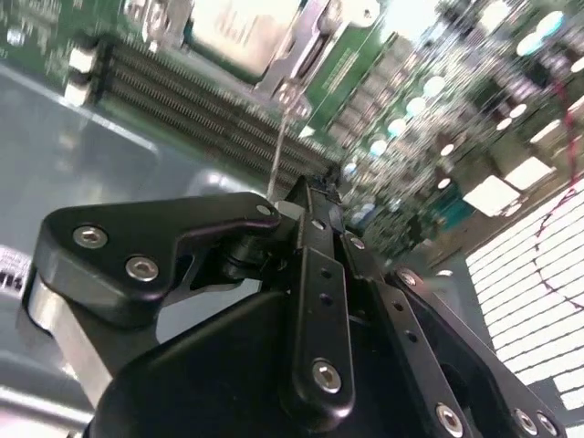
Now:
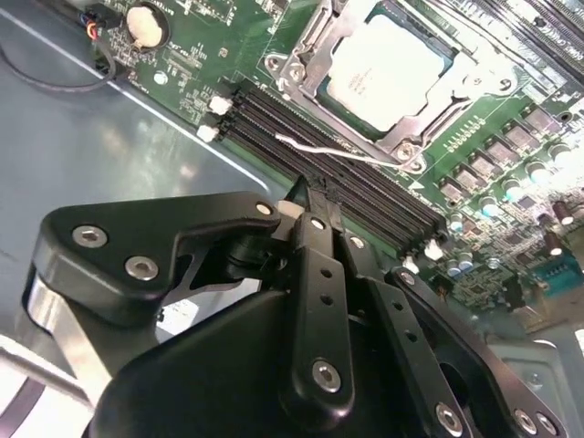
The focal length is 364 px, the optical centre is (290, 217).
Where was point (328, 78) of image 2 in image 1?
[190, 21]
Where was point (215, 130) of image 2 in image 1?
[85, 91]
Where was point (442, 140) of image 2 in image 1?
[320, 80]
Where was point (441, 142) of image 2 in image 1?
[320, 82]
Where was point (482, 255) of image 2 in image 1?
[382, 198]
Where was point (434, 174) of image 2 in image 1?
[322, 118]
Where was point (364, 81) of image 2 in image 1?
[227, 21]
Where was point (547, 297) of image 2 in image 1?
[445, 230]
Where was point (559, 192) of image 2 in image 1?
[439, 123]
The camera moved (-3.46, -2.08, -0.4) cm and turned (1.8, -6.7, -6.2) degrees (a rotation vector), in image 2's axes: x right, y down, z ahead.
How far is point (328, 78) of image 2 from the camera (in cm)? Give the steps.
Match in image 1: (190, 21)
Lens distortion: small
With the camera's turn undone = (190, 21) rotated by (-1.8, 6.7, 6.2) degrees = (256, 32)
Shift in x = 256 − 328 = -72 px
Pixels from centre = 256 − 290 = -34 px
Depth = (focal length × move right − pixels from centre × move ahead) ÷ shift = (364 × (-3.46) − (-34) × (-0.4)) ÷ (-72) = (-1259.44 − 13.6) ÷ (-72) = -1273.04 ÷ (-72) = 17.7 cm
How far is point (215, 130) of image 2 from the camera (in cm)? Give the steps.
Match in image 1: (85, 91)
Lens distortion: small
With the camera's turn undone = (85, 91) rotated by (-1.8, 6.7, 6.2) degrees = (152, 92)
Shift in x = 152 − 215 = -63 px
Pixels from centre = 152 − 290 = -138 px
Depth = (focal length × move right − pixels from centre × move ahead) ÷ shift = (364 × (-3.46) − (-138) × (-0.4)) ÷ (-63) = (-1259.44 − 55.2) ÷ (-63) = -1314.64 ÷ (-63) = 20.9 cm
